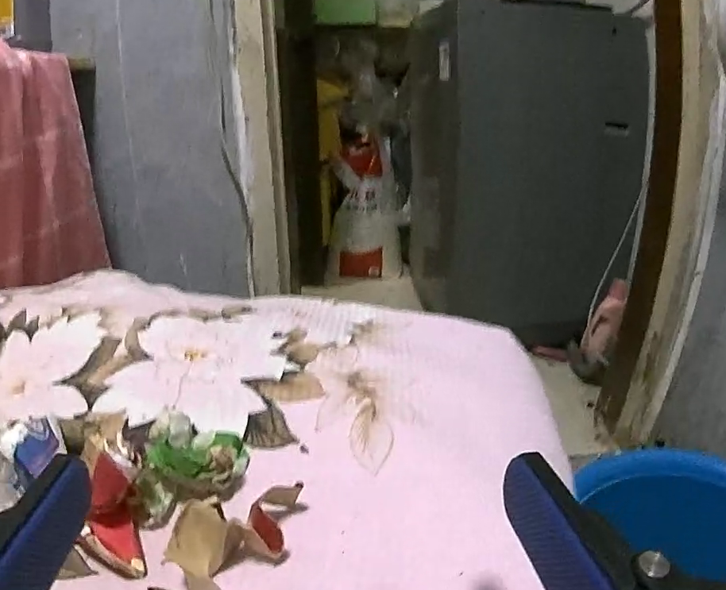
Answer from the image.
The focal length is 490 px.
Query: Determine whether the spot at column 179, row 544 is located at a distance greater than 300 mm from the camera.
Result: Nope.
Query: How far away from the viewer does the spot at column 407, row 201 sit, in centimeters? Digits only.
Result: 161.4
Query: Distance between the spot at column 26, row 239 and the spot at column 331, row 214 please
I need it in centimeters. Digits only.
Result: 124.4
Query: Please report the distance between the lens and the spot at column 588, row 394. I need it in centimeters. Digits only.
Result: 107.8
